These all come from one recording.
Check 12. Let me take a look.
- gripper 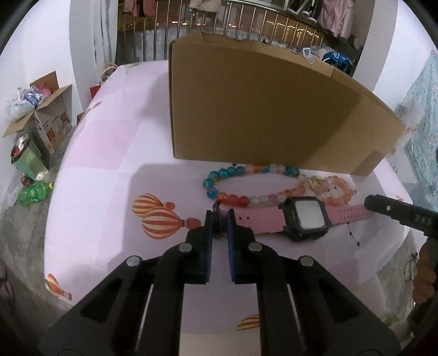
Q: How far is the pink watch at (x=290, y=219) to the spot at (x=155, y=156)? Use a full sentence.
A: The segment joining the pink watch at (x=290, y=219) and the spot at (x=155, y=156) has a length of 149 mm.
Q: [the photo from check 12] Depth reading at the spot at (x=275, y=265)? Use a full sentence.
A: Along the camera's viewing axis, the spot at (x=275, y=265) is 64 mm out.
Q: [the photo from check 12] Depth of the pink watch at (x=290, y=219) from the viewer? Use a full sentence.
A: The pink watch at (x=290, y=219) appears at a camera distance of 129 mm.
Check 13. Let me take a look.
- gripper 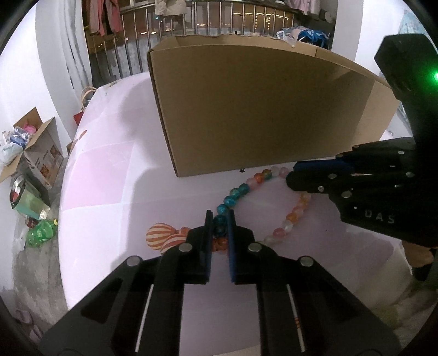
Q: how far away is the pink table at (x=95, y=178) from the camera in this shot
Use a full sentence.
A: The z-distance from the camera to the pink table at (x=95, y=178) is 159 mm.
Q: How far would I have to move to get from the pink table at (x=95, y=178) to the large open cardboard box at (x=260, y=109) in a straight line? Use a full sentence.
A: The direct distance between the pink table at (x=95, y=178) and the large open cardboard box at (x=260, y=109) works out to 189 mm.
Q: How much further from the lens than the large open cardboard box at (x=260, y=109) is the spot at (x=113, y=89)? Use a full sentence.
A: The difference in camera distance, the spot at (x=113, y=89) minus the large open cardboard box at (x=260, y=109), is 245 mm.
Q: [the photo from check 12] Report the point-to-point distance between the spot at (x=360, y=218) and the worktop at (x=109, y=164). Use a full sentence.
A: A string stretched from the spot at (x=360, y=218) to the worktop at (x=109, y=164) would measure 308 mm.
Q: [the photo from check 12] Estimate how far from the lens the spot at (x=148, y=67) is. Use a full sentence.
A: Measured from the camera, the spot at (x=148, y=67) is 387 mm away.
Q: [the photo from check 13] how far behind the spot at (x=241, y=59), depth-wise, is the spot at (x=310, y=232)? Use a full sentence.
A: Behind the spot at (x=241, y=59), at a greater camera distance, sits the spot at (x=310, y=232), by 41 mm.
